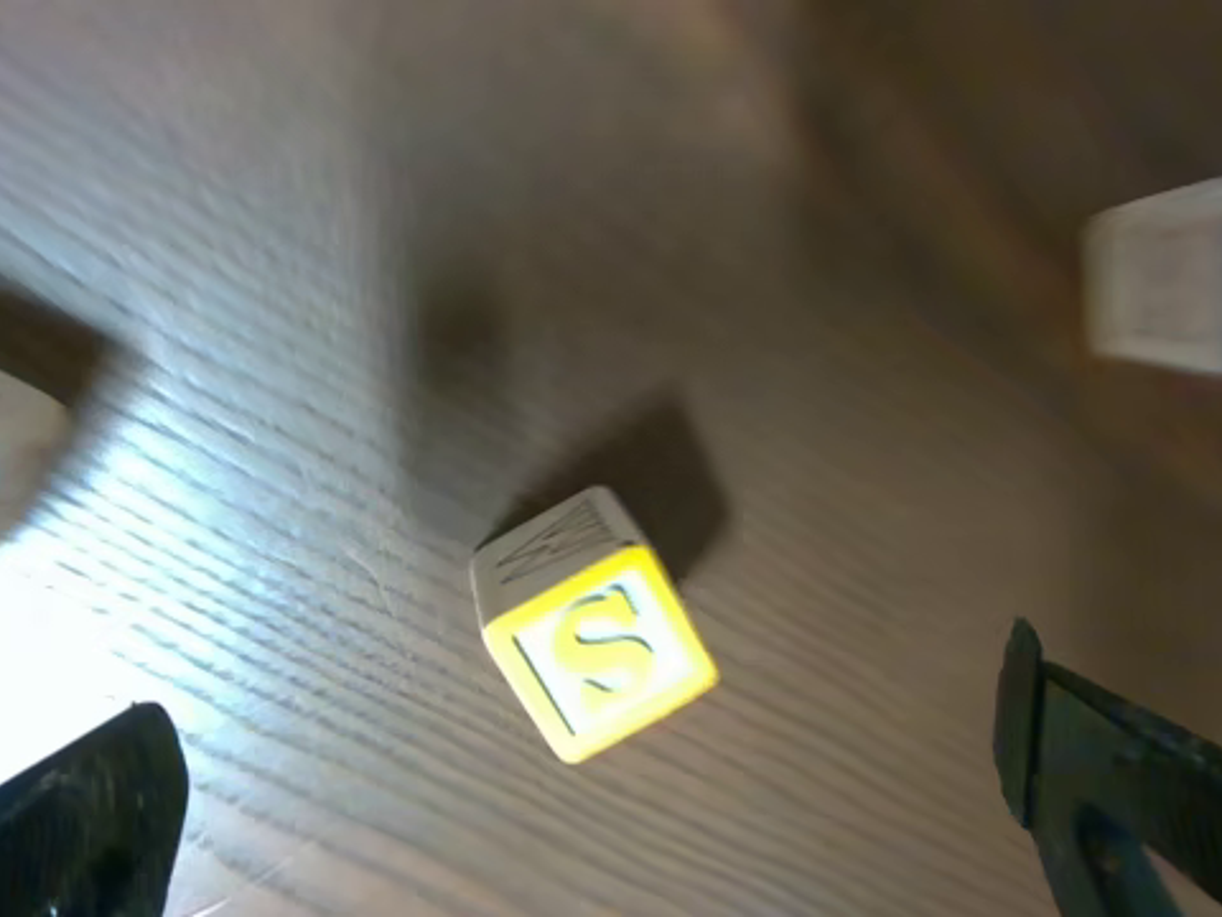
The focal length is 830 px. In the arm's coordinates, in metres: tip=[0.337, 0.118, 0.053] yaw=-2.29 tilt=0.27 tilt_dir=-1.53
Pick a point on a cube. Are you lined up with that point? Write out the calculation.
Cube: pixel (594, 645)
Going straight down, the gripper lands at: (527, 629)
Offset right in the picture ≈ 0.010 m
Offset up in the picture ≈ -0.003 m
Picture right, in the arm's axes = (cos(yaw), sin(yaw)) = (cos(-2.29), sin(-2.29)) = (-0.659, -0.752)
Picture up, in the arm's axes = (-sin(yaw), cos(yaw)) = (0.752, -0.659)
Move = offset right × picture right + offset up × picture up = 0.010 × (-0.659, -0.752) + (-0.003) × (0.752, -0.659) = (-0.009, -0.006) m
Target = tip + move = (0.337, 0.118) + (-0.009, -0.006) = (0.328, 0.112) m
Length of the move = √((-0.009)² + (-0.006)²) = 0.011 m
Lined up (within 0.02 m)? 0.011 < 0.02, so yes
